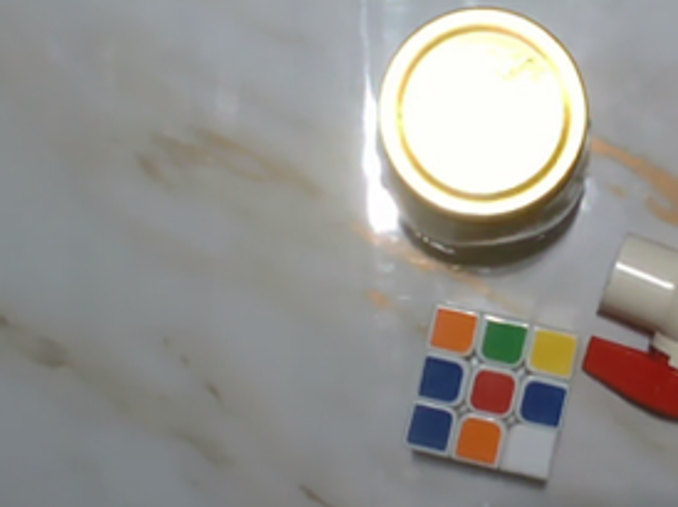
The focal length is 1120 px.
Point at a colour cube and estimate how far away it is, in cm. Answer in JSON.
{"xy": [496, 362], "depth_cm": 40.5}
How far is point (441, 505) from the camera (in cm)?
45.7
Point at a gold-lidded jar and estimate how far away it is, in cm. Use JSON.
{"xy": [486, 92], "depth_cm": 37.4}
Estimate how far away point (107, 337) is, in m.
0.46
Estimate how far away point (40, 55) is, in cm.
46.0
